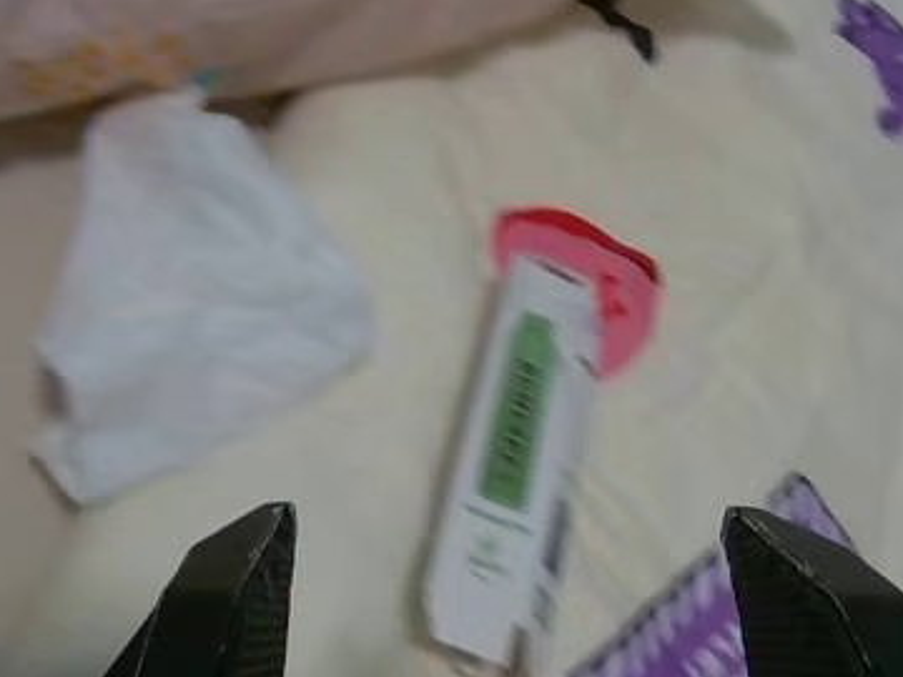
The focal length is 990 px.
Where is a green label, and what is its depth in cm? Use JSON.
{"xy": [533, 354], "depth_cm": 32.4}
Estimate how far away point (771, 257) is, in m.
0.420
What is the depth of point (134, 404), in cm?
26.9
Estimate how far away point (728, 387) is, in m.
0.379
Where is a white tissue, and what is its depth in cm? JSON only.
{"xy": [209, 309], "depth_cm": 28.6}
